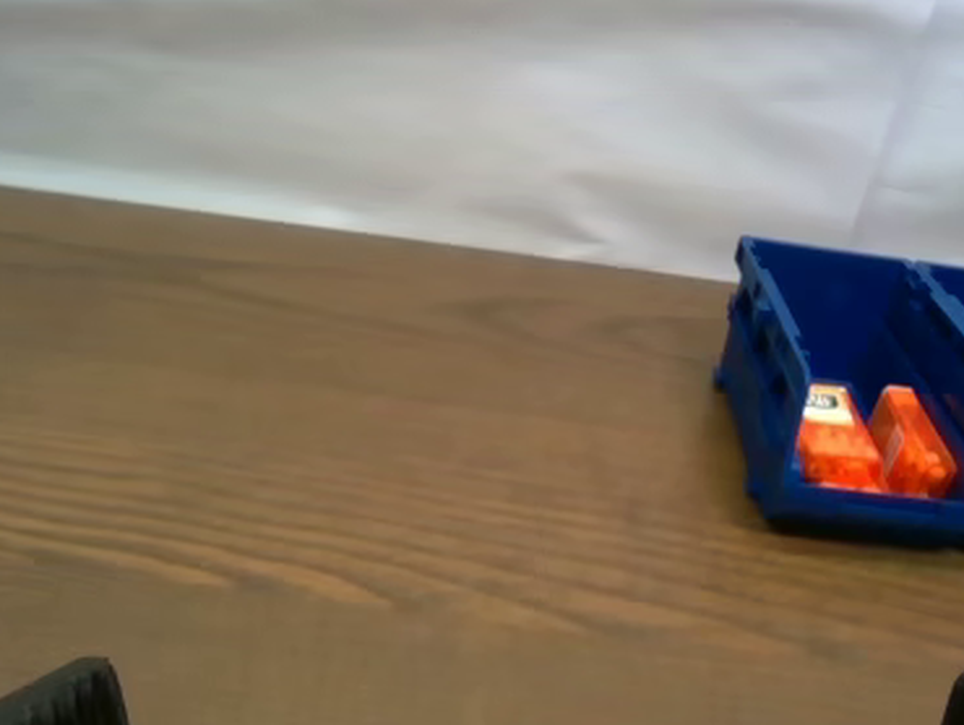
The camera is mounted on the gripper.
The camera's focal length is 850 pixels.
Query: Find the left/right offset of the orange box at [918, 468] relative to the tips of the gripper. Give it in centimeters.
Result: right by 16.0 cm
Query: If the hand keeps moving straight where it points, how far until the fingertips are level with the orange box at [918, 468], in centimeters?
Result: 25.8 cm
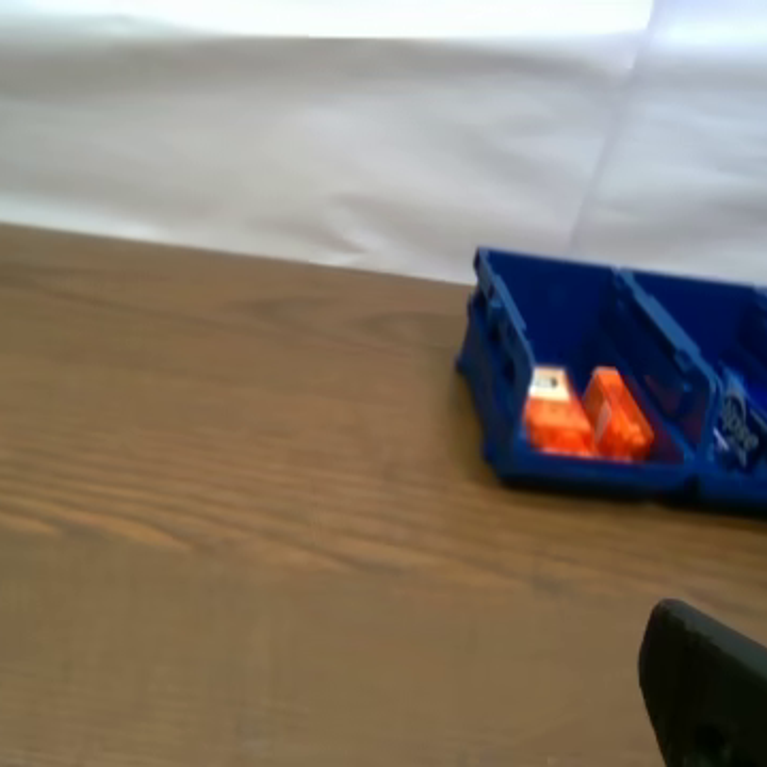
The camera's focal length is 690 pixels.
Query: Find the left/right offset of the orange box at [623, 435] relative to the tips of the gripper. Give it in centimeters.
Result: right by 16.0 cm
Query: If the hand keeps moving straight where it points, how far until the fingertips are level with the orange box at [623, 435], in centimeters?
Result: 25.8 cm
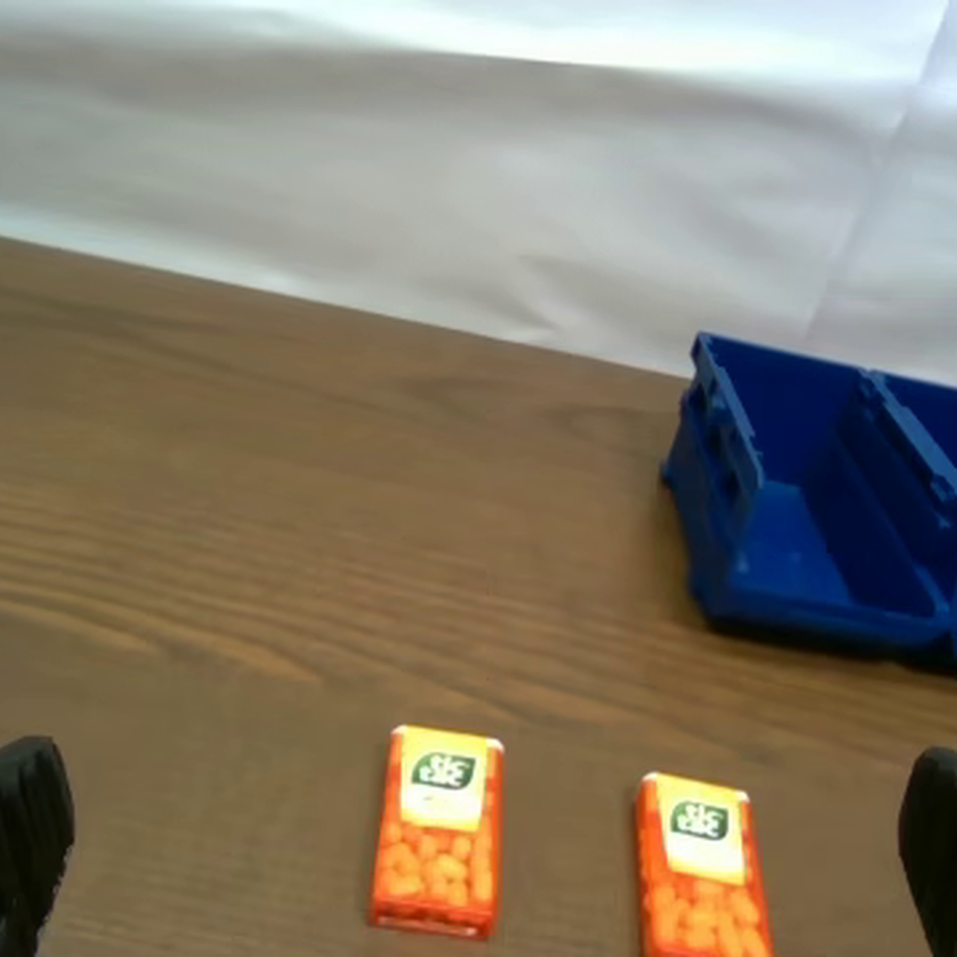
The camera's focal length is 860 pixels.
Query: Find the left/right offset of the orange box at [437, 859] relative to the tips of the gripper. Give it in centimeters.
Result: left by 1.6 cm
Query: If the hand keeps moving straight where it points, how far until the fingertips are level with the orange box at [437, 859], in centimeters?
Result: 10.9 cm
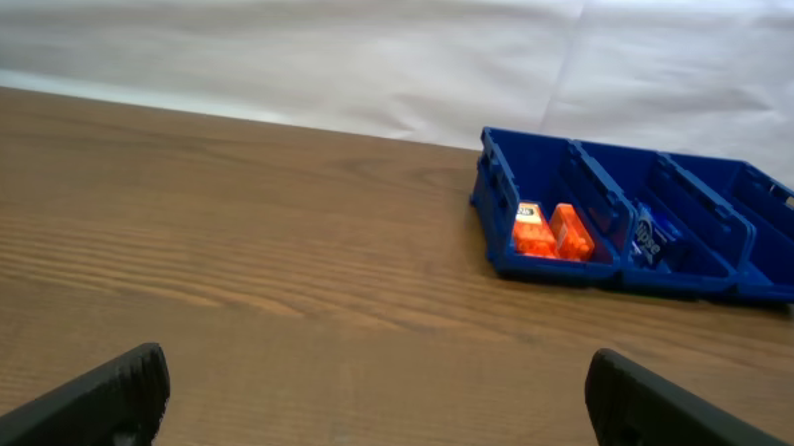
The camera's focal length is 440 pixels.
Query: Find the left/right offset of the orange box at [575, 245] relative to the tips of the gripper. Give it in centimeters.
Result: right by 16.0 cm
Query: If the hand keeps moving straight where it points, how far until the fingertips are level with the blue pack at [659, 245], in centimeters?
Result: 29.6 cm
